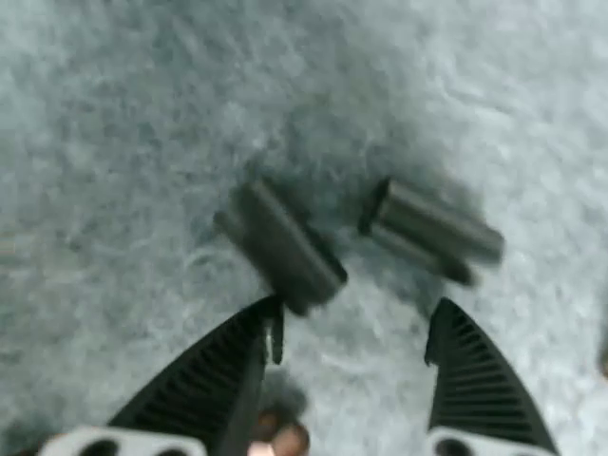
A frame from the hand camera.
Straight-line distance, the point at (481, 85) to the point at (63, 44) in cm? About 11.6 cm.
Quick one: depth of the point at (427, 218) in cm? About 11.6 cm.
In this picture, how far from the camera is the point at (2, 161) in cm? About 11.5 cm.
